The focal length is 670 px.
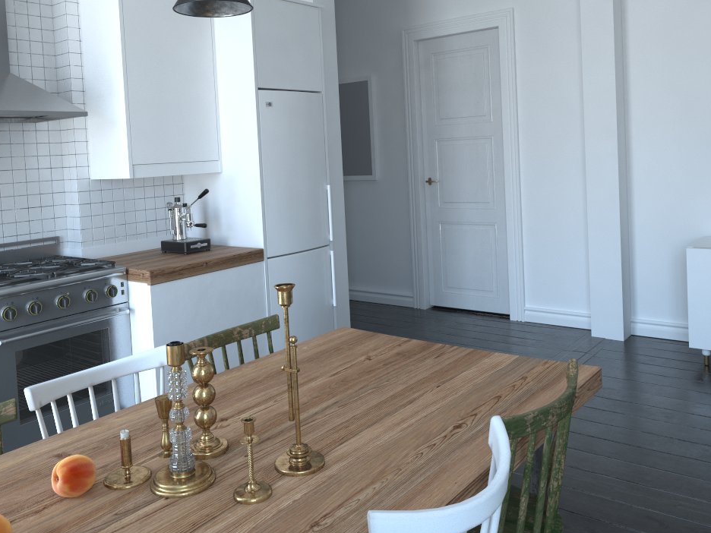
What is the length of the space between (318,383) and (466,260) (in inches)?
150

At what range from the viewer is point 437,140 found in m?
5.71

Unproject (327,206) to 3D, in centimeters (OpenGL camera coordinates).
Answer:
(-18, 39, -434)

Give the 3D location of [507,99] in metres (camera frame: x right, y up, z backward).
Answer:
(1.20, 1.31, -5.17)

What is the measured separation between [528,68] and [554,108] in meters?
0.38

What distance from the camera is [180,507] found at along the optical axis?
55.9 inches

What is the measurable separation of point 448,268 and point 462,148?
3.44 feet

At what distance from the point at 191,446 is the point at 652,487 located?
6.69ft

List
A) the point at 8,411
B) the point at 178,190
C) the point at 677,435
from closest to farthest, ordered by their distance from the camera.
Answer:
the point at 8,411 → the point at 677,435 → the point at 178,190

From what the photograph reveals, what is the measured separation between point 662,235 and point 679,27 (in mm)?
1424

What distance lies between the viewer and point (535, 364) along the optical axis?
217cm

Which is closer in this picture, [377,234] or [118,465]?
[118,465]

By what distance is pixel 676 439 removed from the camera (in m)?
3.26

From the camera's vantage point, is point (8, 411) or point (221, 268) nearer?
point (8, 411)

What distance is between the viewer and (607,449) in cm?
320

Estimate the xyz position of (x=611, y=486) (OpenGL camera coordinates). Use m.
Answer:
(1.04, -0.89, -2.87)

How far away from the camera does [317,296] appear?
4.29 m

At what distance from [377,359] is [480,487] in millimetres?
851

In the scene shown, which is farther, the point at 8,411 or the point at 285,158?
the point at 285,158

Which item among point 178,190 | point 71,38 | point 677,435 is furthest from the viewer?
point 178,190

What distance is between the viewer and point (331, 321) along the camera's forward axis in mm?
4444

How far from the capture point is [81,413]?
10.8 feet

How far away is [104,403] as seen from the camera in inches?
133
